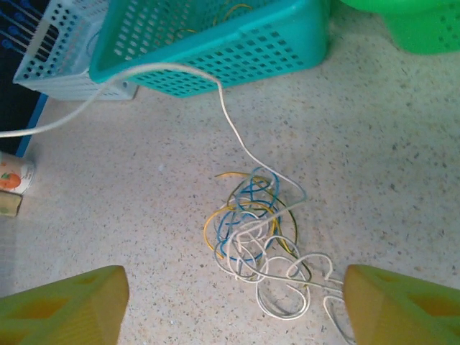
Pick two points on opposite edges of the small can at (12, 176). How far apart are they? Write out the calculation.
Physical size ≈ 6.5 cm
Opposite edges: (9, 191), (18, 158)
Size in pixels = √((18 - 9)² + (191 - 158)²) = 34 px
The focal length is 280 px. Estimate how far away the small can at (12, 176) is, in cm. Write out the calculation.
Depth = focal length × physical size / size in pixels = 280 × 6.5 / 34 = 53.5 cm
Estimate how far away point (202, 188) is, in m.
0.304
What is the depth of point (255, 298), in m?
0.235
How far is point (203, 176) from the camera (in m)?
0.309
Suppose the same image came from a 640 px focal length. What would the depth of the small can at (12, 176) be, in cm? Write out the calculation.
Depth = focal length × physical size / size in pixels = 640 × 6.5 / 34 = 122.4 cm
